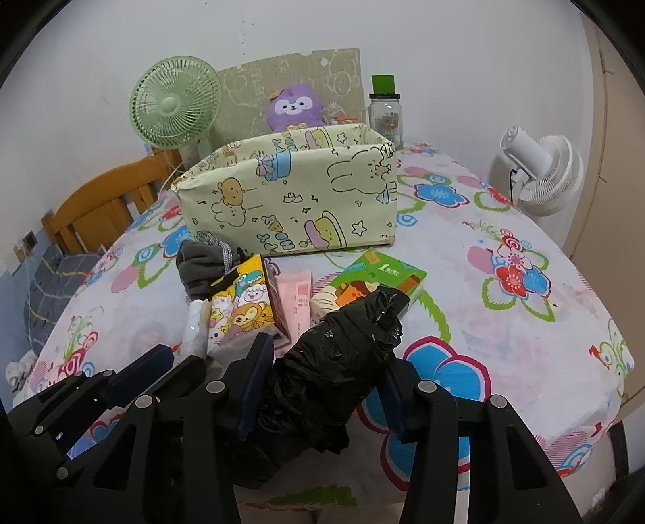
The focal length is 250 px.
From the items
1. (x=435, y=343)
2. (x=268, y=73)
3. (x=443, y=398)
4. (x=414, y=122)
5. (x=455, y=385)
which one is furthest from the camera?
(x=414, y=122)

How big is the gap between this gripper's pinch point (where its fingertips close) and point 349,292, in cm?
4.5

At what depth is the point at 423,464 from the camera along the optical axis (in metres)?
0.043

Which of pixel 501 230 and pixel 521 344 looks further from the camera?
pixel 501 230

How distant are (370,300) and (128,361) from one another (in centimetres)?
21.1

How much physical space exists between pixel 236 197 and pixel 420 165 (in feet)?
1.222

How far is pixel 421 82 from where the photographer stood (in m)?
0.495

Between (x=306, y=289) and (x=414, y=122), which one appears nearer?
(x=306, y=289)

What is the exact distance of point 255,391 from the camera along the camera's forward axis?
8.0cm

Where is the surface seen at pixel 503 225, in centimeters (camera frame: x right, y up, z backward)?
(22.6, 6.3, -24.2)

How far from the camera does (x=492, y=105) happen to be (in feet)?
1.641

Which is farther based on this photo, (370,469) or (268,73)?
(268,73)

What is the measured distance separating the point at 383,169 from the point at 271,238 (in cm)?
11.4

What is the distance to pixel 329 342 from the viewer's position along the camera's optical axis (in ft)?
0.319

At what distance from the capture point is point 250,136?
0.604m

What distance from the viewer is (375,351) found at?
0.292ft

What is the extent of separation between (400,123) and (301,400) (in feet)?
1.923

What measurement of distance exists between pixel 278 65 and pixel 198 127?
0.289 metres

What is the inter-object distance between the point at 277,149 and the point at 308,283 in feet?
0.674

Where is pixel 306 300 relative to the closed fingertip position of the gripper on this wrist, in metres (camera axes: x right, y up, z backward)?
(-0.012, 0.019, -0.054)

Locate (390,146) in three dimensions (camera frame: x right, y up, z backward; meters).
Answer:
(0.055, 0.101, -0.170)

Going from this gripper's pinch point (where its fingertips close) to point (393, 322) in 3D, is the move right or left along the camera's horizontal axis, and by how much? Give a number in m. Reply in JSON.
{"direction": "right", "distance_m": 0.029}

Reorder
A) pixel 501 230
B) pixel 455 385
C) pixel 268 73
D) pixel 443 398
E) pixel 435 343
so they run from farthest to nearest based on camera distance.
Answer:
pixel 268 73 → pixel 501 230 → pixel 435 343 → pixel 455 385 → pixel 443 398

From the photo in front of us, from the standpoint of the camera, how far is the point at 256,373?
85 millimetres

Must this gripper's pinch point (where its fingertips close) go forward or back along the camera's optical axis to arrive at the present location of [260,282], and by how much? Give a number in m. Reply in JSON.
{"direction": "forward", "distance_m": 0.036}

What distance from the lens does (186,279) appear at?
0.589 feet

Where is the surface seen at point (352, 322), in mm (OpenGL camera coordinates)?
(13, -19, -99)
